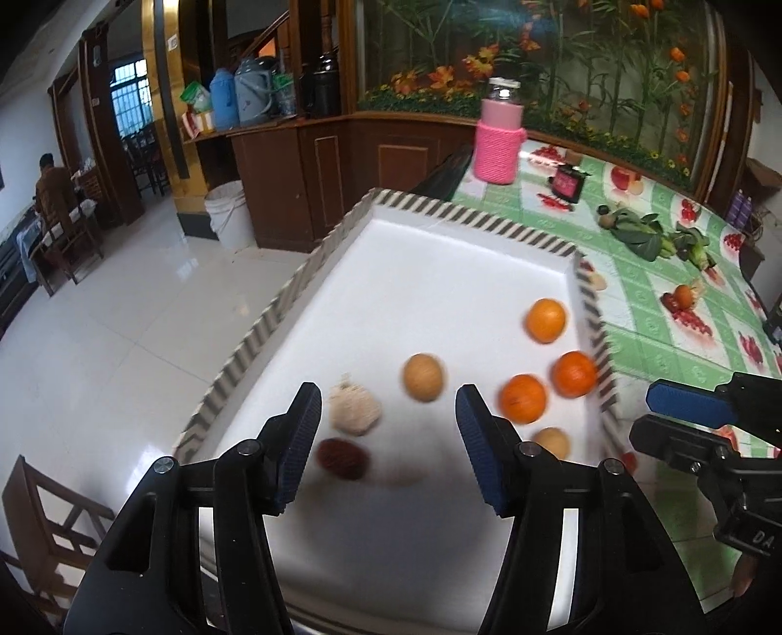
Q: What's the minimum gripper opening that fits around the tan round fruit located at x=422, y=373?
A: 0.024m
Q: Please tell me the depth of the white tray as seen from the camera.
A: 0.117m
